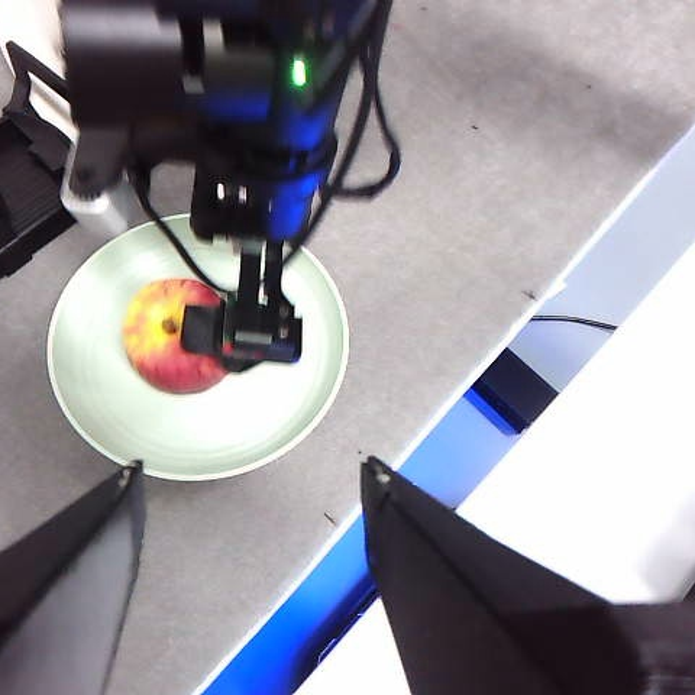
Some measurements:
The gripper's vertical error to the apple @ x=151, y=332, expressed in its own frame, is 5.6 cm down.
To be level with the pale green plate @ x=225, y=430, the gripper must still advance 27.9 cm.
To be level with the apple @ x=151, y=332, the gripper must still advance 26.4 cm.
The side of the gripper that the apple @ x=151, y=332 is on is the left.
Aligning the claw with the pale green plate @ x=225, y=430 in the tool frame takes 2.0 cm left and 13.0 cm down.
